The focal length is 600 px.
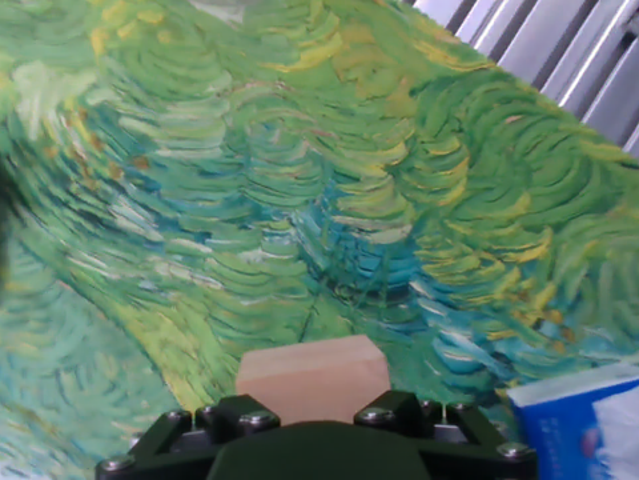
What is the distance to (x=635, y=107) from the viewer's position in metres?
0.457

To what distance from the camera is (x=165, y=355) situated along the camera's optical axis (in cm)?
47.9

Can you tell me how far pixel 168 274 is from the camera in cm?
48.1

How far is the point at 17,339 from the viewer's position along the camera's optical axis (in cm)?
48.9

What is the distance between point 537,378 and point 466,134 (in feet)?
0.633

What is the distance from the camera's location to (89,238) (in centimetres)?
48.7

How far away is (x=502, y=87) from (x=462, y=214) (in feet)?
0.337

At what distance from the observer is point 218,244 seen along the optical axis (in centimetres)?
47.8

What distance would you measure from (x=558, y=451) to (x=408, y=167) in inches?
9.02

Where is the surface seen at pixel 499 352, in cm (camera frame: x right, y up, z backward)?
(13.7, -8.6, -45.7)

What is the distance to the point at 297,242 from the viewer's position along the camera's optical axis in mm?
473

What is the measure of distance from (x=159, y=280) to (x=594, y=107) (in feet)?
1.196

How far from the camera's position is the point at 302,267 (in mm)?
472

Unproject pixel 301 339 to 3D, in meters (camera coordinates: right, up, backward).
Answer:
(-0.014, -0.077, -0.469)

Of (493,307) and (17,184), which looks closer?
(493,307)

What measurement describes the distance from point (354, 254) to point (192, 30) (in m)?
0.222

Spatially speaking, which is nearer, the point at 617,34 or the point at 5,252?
the point at 617,34

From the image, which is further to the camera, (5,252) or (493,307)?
(5,252)

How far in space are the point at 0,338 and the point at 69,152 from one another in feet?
0.521

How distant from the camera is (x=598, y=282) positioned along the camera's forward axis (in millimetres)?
452

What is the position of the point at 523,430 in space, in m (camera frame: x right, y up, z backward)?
(0.148, -0.137, -0.436)
